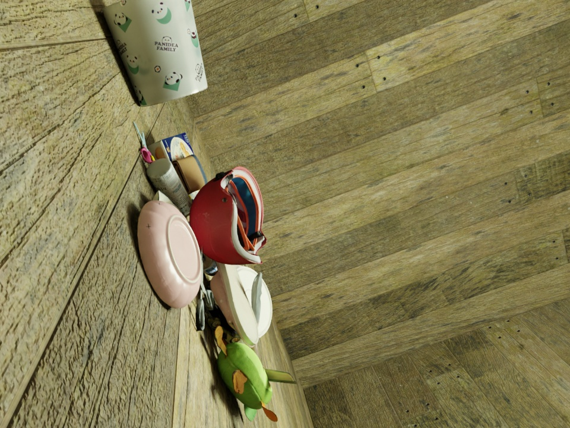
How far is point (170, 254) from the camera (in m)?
0.92
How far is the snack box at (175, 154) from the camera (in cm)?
136.0
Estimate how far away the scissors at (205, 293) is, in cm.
110.8
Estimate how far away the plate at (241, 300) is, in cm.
138.5
